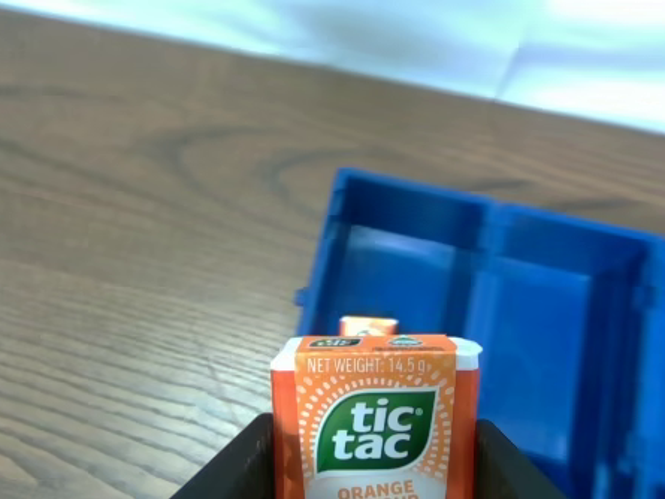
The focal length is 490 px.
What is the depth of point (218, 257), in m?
0.361
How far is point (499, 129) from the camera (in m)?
0.390
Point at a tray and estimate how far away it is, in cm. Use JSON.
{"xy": [655, 336], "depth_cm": 26.9}
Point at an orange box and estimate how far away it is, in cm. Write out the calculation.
Location: (372, 393)
Edge pixels: (275, 436), (472, 436)
Apparent size = 472 - 275 = 197 px
Real size: about 3.2 cm
Distance = focal length * real size / apparent size = 490 * 3.2 / 197 = 8.0 cm
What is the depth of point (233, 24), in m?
0.366
